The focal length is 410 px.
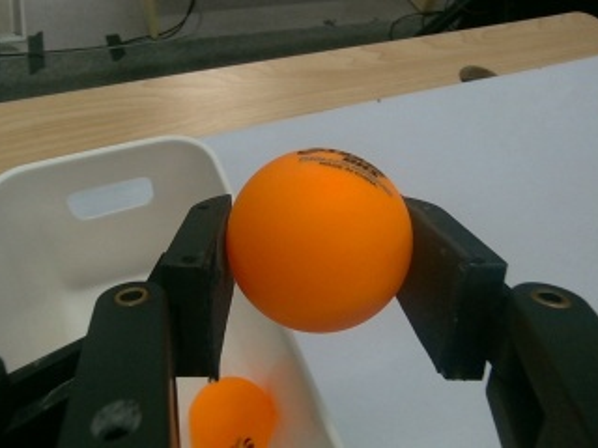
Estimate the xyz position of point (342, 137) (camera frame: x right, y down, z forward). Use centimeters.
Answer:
(3.6, -7.2, 34.2)

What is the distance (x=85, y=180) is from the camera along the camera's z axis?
180 millimetres

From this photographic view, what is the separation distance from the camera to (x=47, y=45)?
143.8cm

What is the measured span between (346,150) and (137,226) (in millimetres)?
183

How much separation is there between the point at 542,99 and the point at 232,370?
0.39 m

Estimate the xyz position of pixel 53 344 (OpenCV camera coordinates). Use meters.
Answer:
(-0.121, 0.059, 0.190)

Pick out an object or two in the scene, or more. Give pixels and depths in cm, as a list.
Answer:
- white bin (30, 271): 18.6 cm

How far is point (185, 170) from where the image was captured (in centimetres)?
19.8

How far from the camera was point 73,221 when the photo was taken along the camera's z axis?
19.5 cm

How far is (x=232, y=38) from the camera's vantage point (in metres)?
1.57

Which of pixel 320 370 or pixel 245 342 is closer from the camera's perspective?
pixel 245 342

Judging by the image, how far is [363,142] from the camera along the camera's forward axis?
1.121ft

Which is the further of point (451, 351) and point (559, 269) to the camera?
point (559, 269)

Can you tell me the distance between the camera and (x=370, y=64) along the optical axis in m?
0.44

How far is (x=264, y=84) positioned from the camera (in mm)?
395

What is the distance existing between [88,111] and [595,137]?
460 mm

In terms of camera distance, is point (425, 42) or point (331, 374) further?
point (425, 42)

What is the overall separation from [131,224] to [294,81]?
251mm
